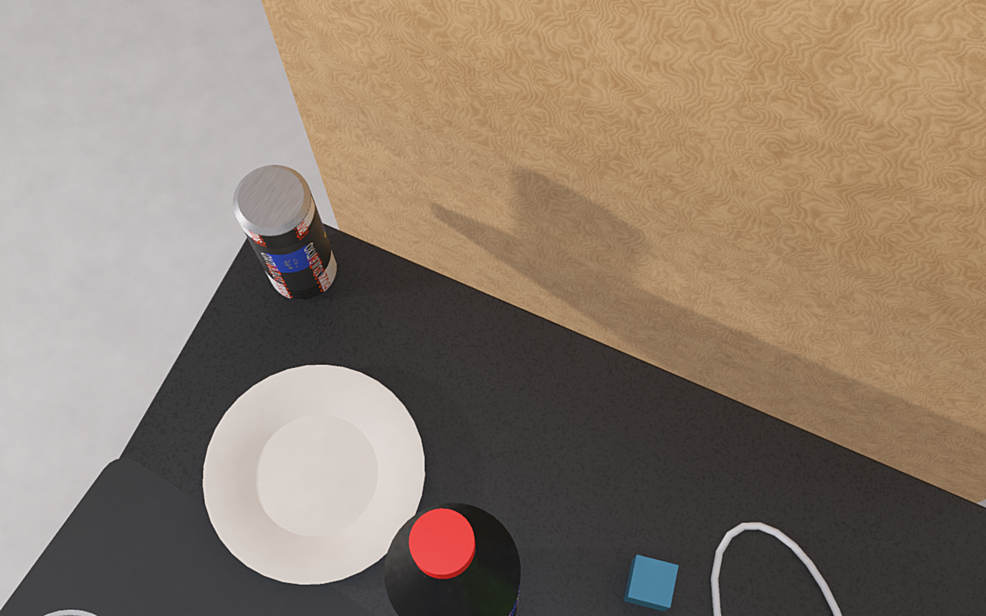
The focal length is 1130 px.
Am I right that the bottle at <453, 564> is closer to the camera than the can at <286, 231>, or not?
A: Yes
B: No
A

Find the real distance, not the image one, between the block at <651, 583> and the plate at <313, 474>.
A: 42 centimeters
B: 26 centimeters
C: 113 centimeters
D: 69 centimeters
B

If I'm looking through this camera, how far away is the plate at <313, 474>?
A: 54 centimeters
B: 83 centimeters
B

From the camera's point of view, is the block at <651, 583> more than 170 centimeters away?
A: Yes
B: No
B

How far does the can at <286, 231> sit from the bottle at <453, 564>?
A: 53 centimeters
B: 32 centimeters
B

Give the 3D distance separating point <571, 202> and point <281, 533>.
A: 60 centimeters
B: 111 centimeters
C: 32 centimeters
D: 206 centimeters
C

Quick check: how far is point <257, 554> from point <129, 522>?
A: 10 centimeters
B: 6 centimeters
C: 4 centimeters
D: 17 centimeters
A

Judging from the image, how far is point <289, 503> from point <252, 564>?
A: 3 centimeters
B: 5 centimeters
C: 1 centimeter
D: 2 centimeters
B

